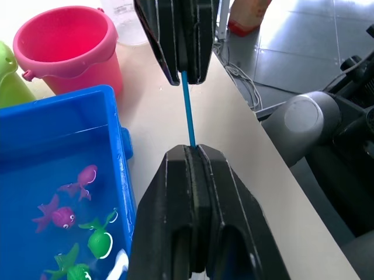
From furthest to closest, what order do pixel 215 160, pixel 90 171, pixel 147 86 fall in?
pixel 147 86
pixel 90 171
pixel 215 160

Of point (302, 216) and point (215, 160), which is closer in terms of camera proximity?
point (215, 160)

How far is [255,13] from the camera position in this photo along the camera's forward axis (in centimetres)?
129.1

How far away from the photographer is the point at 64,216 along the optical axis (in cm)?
20.1

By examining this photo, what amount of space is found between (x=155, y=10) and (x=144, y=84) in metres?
0.251

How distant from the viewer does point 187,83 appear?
0.330 feet

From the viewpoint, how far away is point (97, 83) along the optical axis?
25.6 centimetres

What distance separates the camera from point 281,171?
0.852ft

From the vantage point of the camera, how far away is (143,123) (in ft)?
0.950

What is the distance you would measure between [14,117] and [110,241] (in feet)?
0.470

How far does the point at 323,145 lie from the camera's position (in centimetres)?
40.5

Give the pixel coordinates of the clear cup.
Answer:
(125,26)

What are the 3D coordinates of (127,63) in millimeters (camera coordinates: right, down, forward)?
(-91, -118, 353)

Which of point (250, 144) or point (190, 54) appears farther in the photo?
point (250, 144)

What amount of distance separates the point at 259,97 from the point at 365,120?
0.857m

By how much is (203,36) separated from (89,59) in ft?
0.596

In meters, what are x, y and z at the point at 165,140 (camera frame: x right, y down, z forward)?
(-0.024, 0.000, 0.277)

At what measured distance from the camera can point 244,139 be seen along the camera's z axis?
28.1 centimetres
